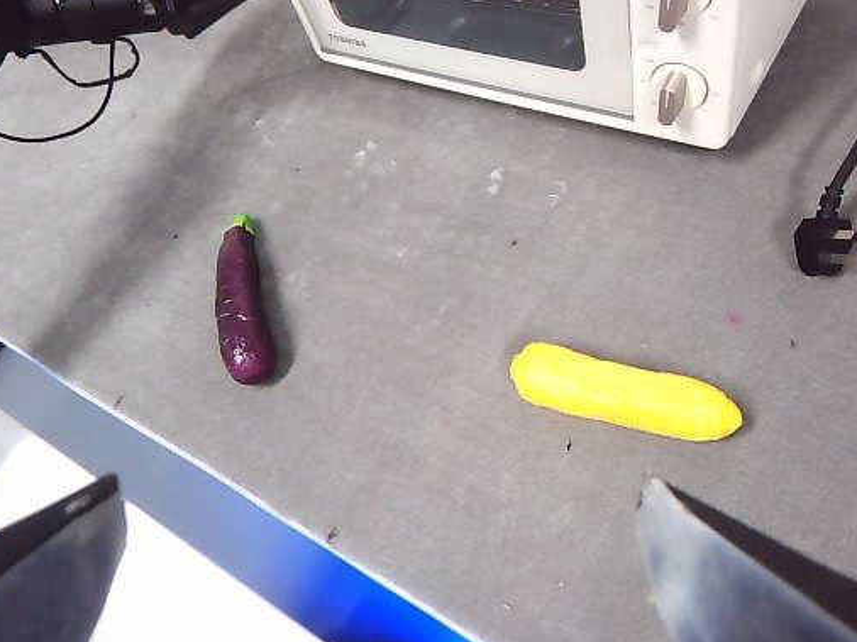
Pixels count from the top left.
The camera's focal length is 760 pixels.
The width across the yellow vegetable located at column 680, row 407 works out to thirty-four millimetres.
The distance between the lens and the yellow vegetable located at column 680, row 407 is four hundred thirty-three millimetres.
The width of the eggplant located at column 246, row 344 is thirty-three millimetres.
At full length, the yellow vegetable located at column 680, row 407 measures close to one hundred thirty-two millimetres.
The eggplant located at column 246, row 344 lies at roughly five hundred forty-two millimetres from the camera.
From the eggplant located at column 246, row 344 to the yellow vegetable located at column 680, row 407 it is two hundred eighty-nine millimetres.
